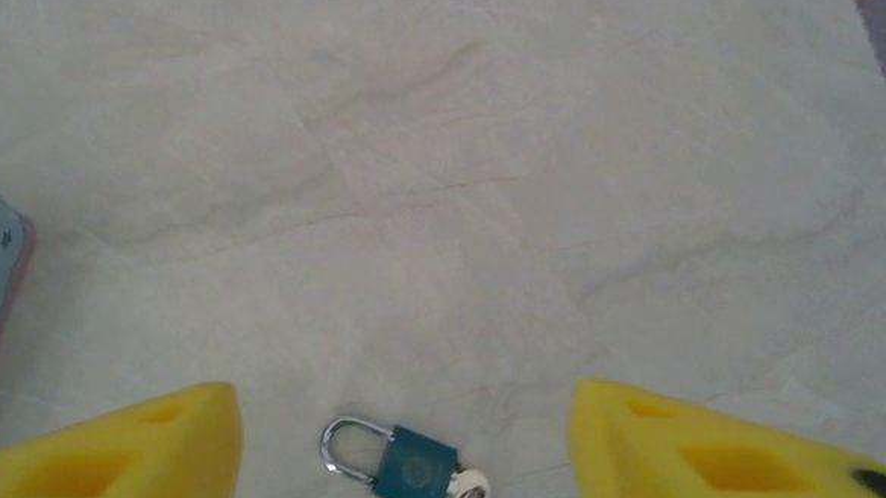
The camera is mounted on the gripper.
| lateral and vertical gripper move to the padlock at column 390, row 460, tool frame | left 3 mm / down 108 mm |
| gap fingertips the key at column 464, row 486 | 149 mm |
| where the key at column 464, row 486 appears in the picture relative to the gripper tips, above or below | below |
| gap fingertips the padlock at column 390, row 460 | 133 mm |
